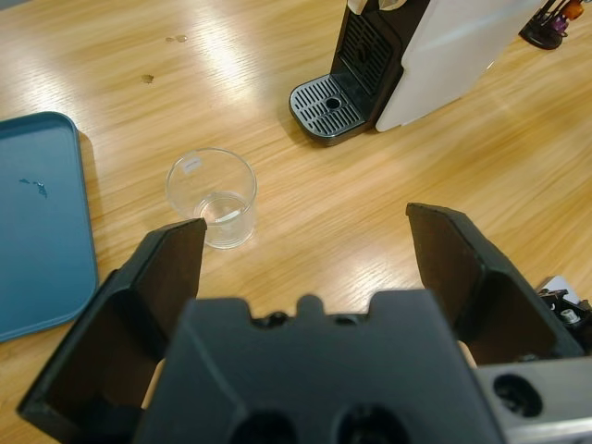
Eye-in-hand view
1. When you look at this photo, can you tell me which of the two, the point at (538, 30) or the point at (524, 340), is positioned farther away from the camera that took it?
point at (538, 30)
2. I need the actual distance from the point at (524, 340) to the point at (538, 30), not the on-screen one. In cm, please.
69.3
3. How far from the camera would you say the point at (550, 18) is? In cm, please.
45.9
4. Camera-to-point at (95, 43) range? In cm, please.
35.2
